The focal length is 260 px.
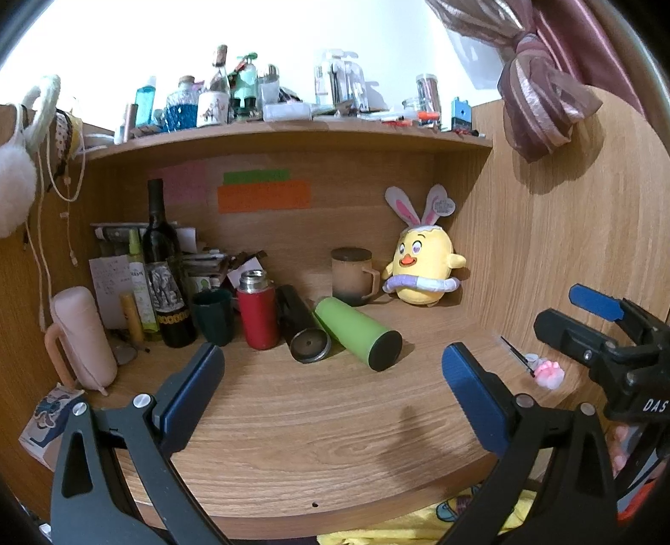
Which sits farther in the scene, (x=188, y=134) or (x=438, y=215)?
(x=438, y=215)

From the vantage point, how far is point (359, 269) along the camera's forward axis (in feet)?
1.78

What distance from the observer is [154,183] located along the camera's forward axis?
1.083 ft

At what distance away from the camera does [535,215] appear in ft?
1.08

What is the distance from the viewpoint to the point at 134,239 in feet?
1.16

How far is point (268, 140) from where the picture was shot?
376mm

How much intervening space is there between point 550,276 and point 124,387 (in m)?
0.68

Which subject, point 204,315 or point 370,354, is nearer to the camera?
point 370,354

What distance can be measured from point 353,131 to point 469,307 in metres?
0.44

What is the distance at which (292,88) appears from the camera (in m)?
0.49

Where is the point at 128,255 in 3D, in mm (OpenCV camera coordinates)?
(-371, -31, 362)

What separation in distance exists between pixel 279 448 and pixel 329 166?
21.18 inches

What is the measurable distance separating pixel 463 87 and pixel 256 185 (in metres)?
0.56

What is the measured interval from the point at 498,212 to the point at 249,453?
0.54 metres

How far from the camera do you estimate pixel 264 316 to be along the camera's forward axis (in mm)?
398

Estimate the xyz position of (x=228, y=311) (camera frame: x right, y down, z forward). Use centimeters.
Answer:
(-17.9, 6.6, 41.1)

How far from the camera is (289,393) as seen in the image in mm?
320

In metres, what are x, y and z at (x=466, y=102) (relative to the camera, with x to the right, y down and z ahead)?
(0.278, -0.357, 0.411)

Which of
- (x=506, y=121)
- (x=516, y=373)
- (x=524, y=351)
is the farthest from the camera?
(x=524, y=351)

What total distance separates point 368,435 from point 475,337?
0.30m

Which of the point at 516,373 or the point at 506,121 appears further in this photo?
the point at 516,373

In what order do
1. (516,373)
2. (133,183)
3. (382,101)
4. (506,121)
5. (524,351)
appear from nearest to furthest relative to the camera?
(506,121)
(516,373)
(524,351)
(133,183)
(382,101)

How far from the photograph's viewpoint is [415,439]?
0.785 ft
